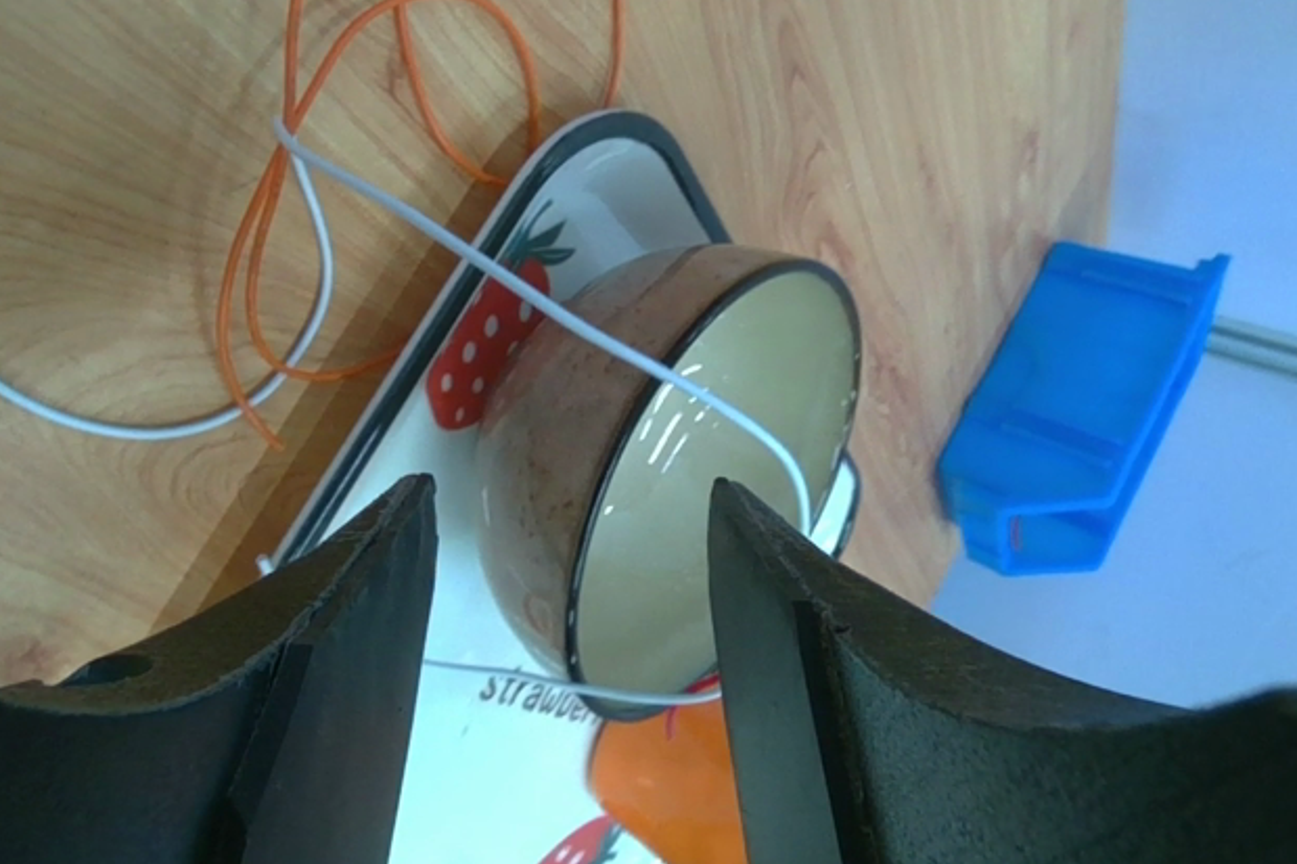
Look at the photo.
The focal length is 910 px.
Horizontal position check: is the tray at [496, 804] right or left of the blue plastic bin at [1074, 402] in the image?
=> left
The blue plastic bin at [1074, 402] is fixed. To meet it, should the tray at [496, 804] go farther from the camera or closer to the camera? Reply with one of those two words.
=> farther
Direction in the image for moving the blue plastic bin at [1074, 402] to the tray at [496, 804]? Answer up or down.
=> down
